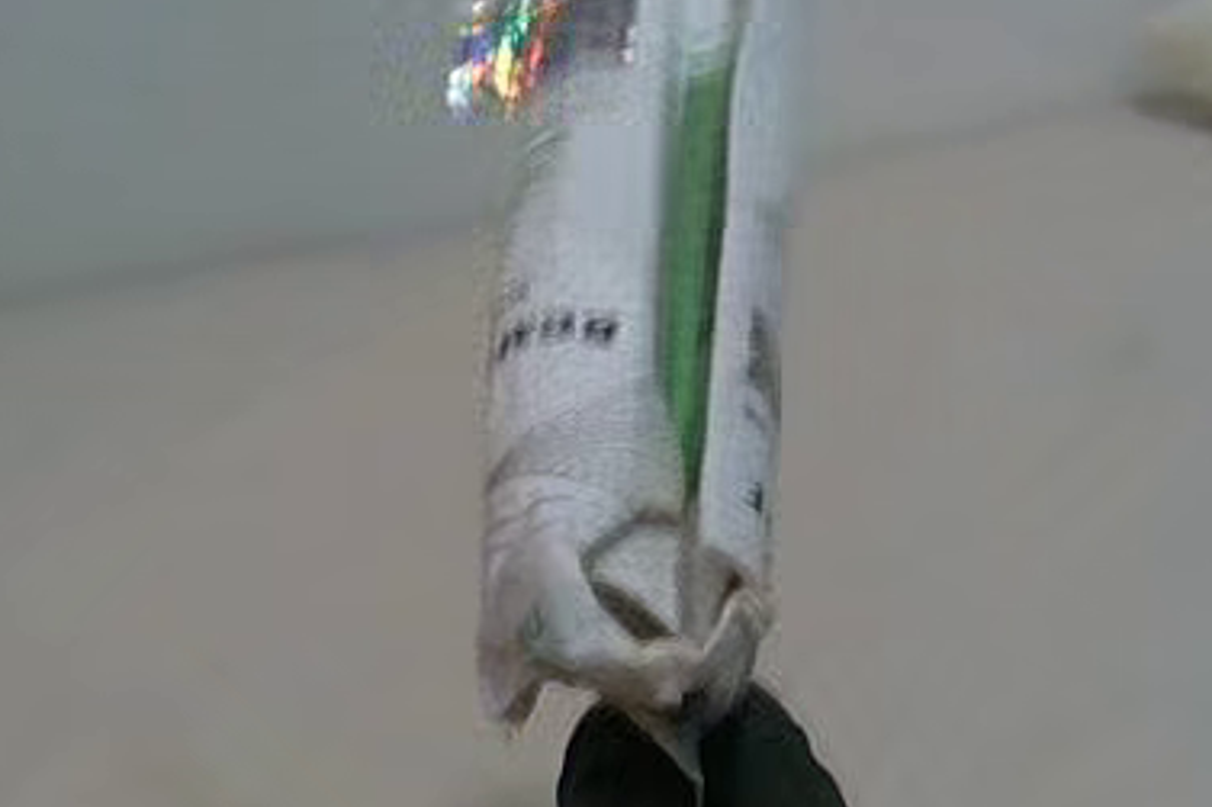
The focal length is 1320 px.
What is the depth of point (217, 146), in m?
0.830
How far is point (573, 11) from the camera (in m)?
0.155
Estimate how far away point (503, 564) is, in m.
0.107
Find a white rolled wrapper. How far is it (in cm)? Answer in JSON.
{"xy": [641, 364], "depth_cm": 12.2}
